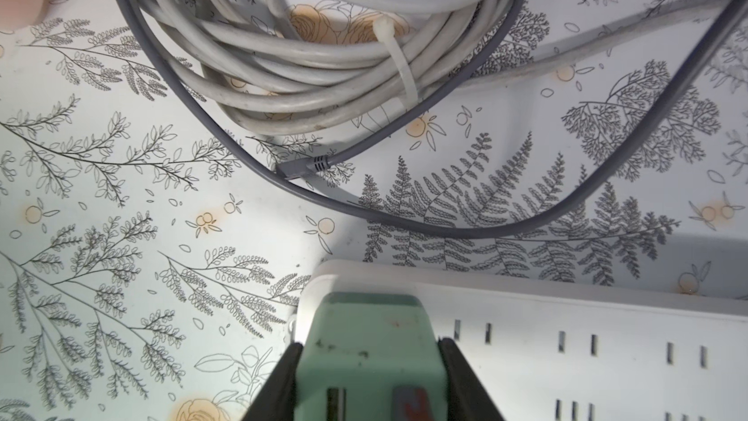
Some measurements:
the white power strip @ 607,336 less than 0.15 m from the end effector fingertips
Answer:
yes
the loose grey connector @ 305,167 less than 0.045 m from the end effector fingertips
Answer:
no
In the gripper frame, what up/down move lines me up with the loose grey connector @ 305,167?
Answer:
0.026 m up
